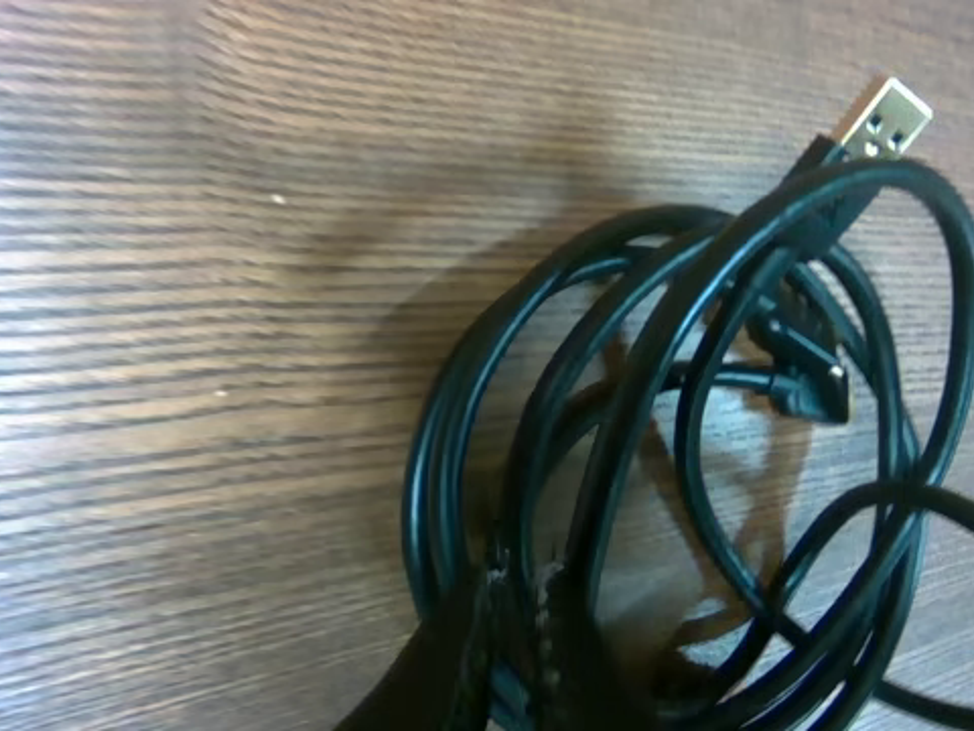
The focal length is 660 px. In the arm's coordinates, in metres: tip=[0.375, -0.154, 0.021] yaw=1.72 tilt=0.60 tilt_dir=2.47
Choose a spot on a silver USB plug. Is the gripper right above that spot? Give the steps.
Silver USB plug: at (885, 122)
Going straight down, the gripper lands at: (453, 548)
Offset right in the image ≈ 0.078 m
Offset up in the image ≈ 0.079 m
Image right, in the arm's axes = (cos(yaw), sin(yaw)) = (cos(1.72), sin(1.72)) = (-0.149, 0.989)
Image up, in the arm's axes = (-sin(yaw), cos(yaw)) = (-0.989, -0.149)
Move = offset right × image right + offset up × image up = 0.078 × (-0.149, 0.989) + 0.079 × (-0.989, -0.149) = (-0.090, 0.065) m
Goal = tip + move = (0.375, -0.154) + (-0.090, 0.065) = (0.285, -0.089) m
Distance to move = √((-0.090)² + 0.065²) = 0.111 m
Lined up (within 0.02 m)? 0.111 ≥ 0.02, so no
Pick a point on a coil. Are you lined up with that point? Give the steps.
Coil: at (723, 447)
Going straight down, the gripper lands at: (453, 548)
Offset right in the image ≈ 0.072 m
Offset up in the image ≈ 0.011 m
Image right, in the arm's axes = (cos(yaw), sin(yaw)) = (cos(1.72), sin(1.72)) = (-0.149, 0.989)
Image up, in the arm's axes = (-sin(yaw), cos(yaw)) = (-0.989, -0.149)
Move = offset right × image right + offset up × image up = 0.072 × (-0.149, 0.989) + 0.011 × (-0.989, -0.149) = (-0.022, 0.070) m
Goal = tip + move = (0.375, -0.154) + (-0.022, 0.070) = (0.353, -0.084) m
Distance to move = √((-0.022)² + 0.070²) = 0.073 m
Lined up (within 0.02 m)? 0.073 ≥ 0.02, so no
